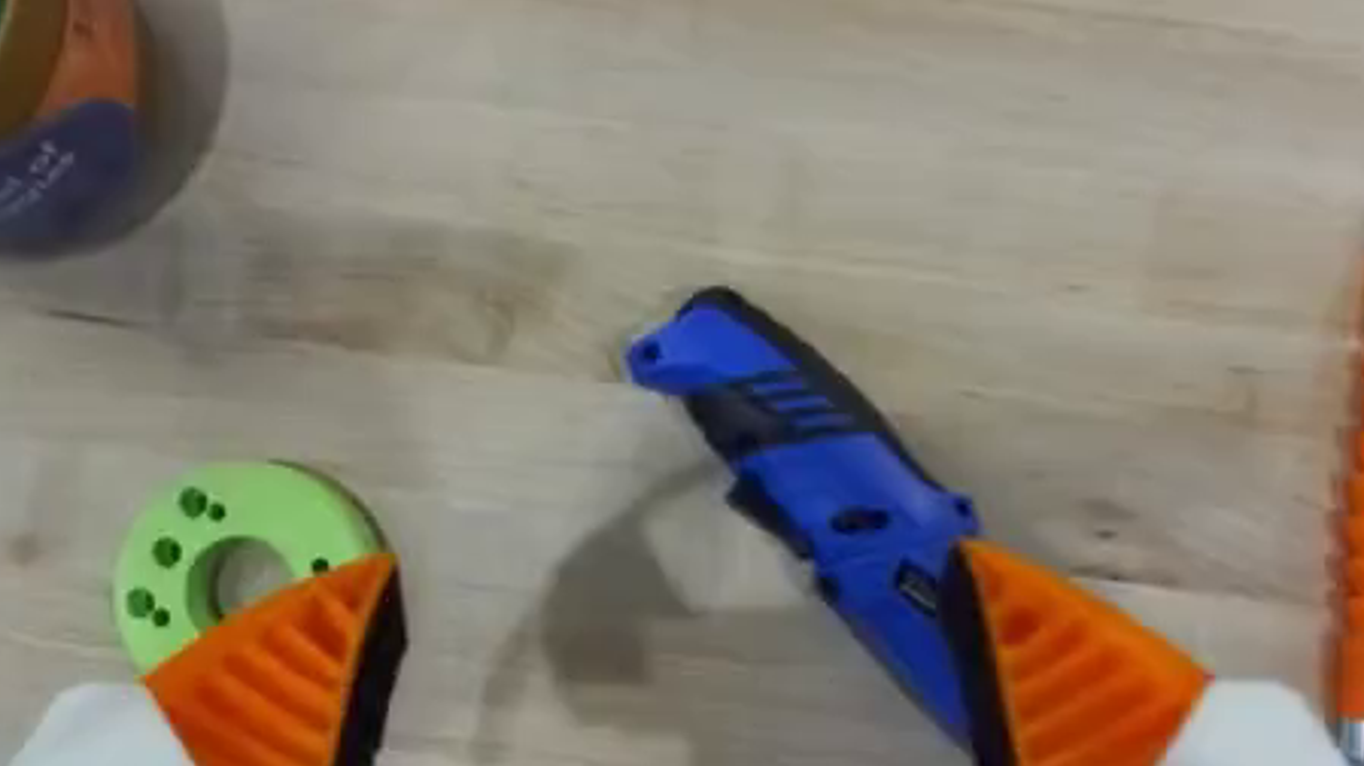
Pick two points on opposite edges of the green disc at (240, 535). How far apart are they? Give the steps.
Physical span: about 8.4 cm
Endpoints: (114, 601), (335, 486)
Span in pixels = sqrt((335 - 114)^2 + (601 - 486)^2) = 249 px
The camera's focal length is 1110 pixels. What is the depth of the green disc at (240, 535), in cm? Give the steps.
Distance = focal length * physical span / span in pixels = 1110 * 8.4 / 249 = 37.4 cm
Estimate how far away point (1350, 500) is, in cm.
37.0
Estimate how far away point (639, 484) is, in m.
0.39
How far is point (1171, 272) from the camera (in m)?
0.38
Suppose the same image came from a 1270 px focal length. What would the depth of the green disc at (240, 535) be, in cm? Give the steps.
Distance = focal length * physical span / span in pixels = 1270 * 8.4 / 249 = 42.8 cm
